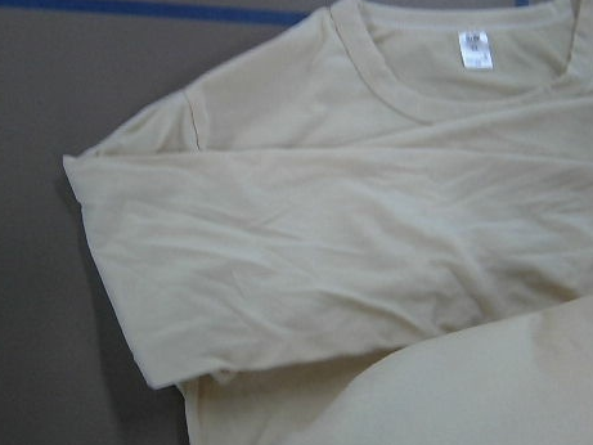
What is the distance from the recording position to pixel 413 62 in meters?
0.390

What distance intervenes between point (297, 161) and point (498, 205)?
0.129m

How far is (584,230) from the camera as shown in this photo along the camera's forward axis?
385mm

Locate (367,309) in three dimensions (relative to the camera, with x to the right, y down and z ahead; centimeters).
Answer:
(4.0, 4.9, 33.9)

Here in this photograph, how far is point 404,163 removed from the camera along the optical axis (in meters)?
0.373

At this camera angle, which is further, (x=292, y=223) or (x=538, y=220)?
(x=538, y=220)

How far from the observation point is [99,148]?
348 mm

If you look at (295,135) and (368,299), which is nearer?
(368,299)

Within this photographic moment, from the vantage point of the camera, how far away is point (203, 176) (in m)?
0.347

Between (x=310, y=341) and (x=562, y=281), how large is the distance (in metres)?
0.161

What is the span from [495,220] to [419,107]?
0.085 metres

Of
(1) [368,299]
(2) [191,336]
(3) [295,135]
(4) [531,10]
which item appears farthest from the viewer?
(4) [531,10]

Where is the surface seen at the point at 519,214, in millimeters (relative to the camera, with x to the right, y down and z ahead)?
(139, -5, 380)

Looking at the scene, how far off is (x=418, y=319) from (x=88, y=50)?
10.09 inches

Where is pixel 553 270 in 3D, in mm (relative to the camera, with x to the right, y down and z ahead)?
(156, 29, 370)

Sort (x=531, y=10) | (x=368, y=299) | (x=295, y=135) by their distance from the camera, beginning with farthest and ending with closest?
(x=531, y=10) → (x=295, y=135) → (x=368, y=299)

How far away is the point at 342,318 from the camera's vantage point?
33.6 cm

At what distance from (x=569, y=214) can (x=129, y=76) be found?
0.950 feet

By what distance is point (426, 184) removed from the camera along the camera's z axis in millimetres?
372

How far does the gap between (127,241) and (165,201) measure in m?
0.031

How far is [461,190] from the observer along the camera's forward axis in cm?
37.7

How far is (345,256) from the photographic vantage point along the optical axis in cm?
34.7

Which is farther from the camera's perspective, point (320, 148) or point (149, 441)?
point (320, 148)
